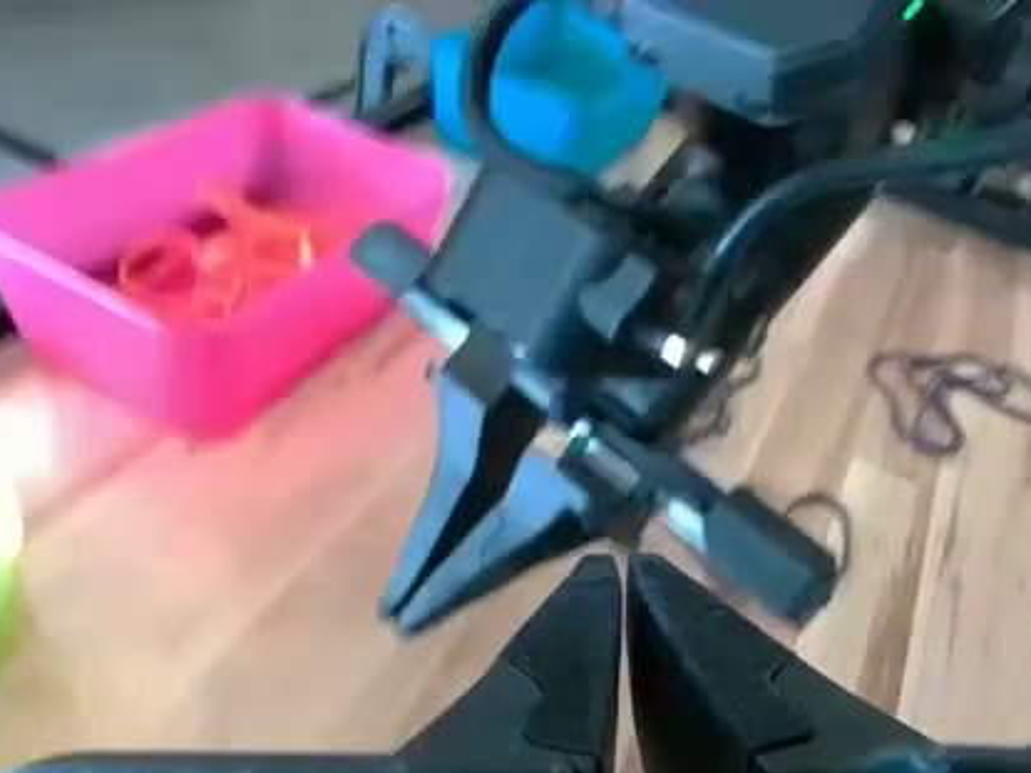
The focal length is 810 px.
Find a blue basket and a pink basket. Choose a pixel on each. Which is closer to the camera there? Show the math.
Blue basket: at (580, 115), depth ≈ 50.9 cm
Pink basket: at (197, 374), depth ≈ 30.5 cm
Comparison: 30.5 < 50.9
Answer: pink basket
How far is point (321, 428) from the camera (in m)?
0.357
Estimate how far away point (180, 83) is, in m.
2.480
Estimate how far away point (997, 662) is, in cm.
33.5
